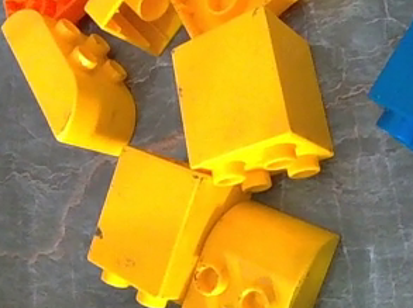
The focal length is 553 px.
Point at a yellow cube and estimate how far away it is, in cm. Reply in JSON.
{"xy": [250, 95], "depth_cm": 14.8}
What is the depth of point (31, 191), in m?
0.24
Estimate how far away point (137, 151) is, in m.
0.17
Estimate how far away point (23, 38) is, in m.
0.21
